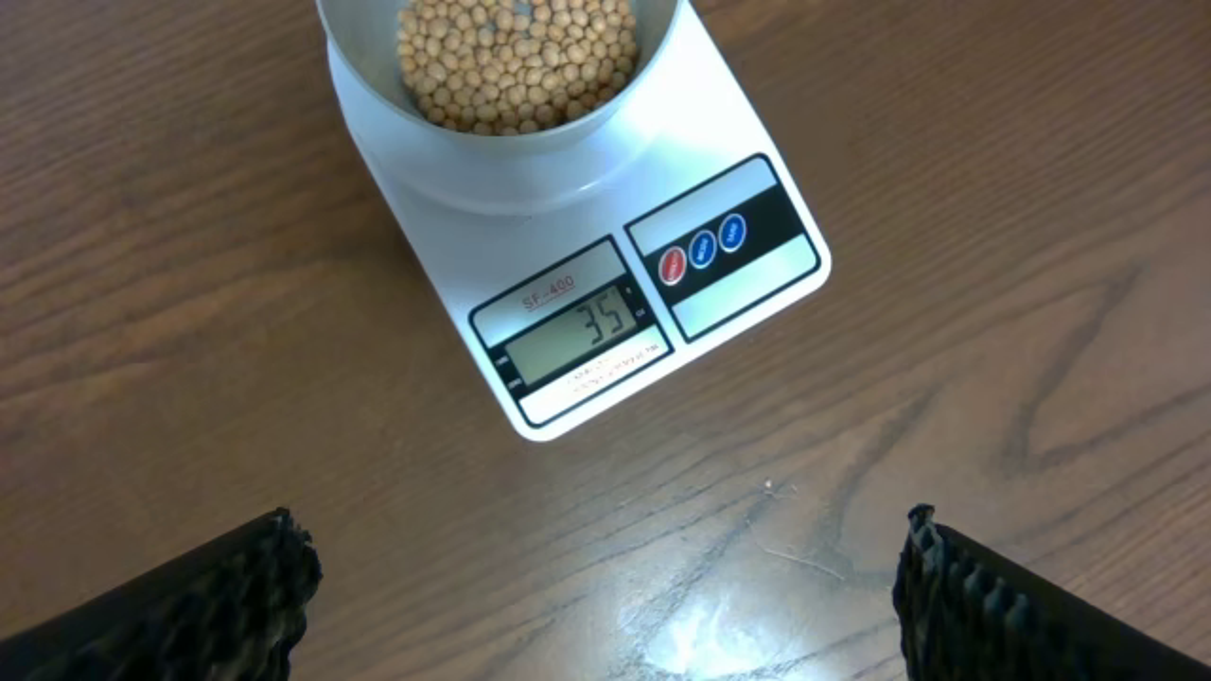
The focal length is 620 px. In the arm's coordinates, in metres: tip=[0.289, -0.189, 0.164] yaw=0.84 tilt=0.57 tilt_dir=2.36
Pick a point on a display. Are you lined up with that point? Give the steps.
Display: pixel (598, 320)
Spot straight below the gripper: (594, 463)
Offset right in the image: about 0.000 m
Offset up in the image: about 0.059 m
Image right, in the arm's axes = (cos(yaw), sin(yaw)) = (cos(0.84), sin(0.84)) = (0.667, 0.745)
Image up, in the arm's axes = (-sin(yaw), cos(yaw)) = (-0.745, 0.667)
Move = offset right * image right + offset up * image up = 0.000 * (0.667, 0.745) + 0.059 * (-0.745, 0.667) = (-0.044, 0.039) m
Target = tip + move = (0.289, -0.189) + (-0.044, 0.039) = (0.245, -0.150) m
Length of the move = sqrt((-0.044)^2 + 0.039^2) = 0.059 m
Lined up (within 0.02 m)? 0.059 >= 0.02, so no
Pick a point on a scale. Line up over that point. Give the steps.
Scale: pixel (615, 239)
Spot straight below the gripper: (594, 463)
Offset right in the image: about 0.007 m
Offset up in the image: about 0.092 m
Image right, in the arm's axes = (cos(yaw), sin(yaw)) = (cos(0.84), sin(0.84)) = (0.667, 0.745)
Image up, in the arm's axes = (-sin(yaw), cos(yaw)) = (-0.745, 0.667)
Move = offset right * image right + offset up * image up = 0.007 * (0.667, 0.745) + 0.092 * (-0.745, 0.667) = (-0.064, 0.067) m
Target = tip + move = (0.289, -0.189) + (-0.064, 0.067) = (0.225, -0.122) m
Length of the move = sqrt((-0.064)^2 + 0.067^2) = 0.093 m
Lined up already (within 0.02 m)? 0.093 >= 0.02, so no
